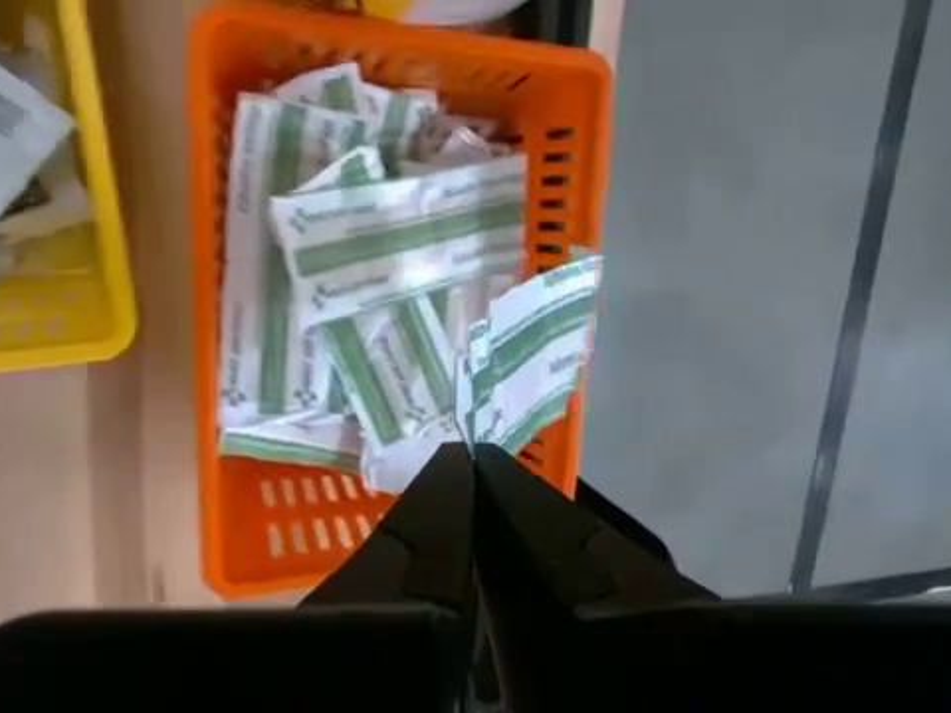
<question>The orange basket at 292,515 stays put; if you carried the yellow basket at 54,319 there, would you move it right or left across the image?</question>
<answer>right</answer>
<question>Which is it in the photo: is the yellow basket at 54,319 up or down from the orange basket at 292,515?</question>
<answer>up</answer>
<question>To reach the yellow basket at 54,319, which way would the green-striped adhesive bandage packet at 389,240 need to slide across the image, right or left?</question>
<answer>left</answer>
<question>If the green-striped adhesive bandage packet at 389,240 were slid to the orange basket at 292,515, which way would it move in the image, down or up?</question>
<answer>down</answer>
